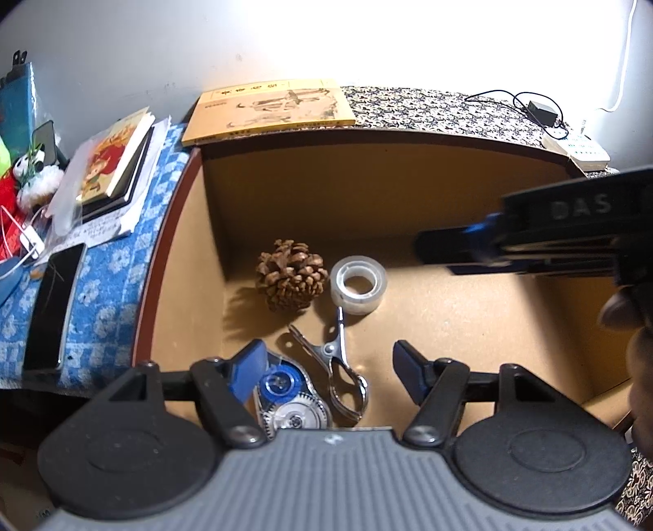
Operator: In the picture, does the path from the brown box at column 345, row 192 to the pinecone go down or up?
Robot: down
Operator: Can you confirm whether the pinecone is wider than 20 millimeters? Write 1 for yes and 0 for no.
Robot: 1
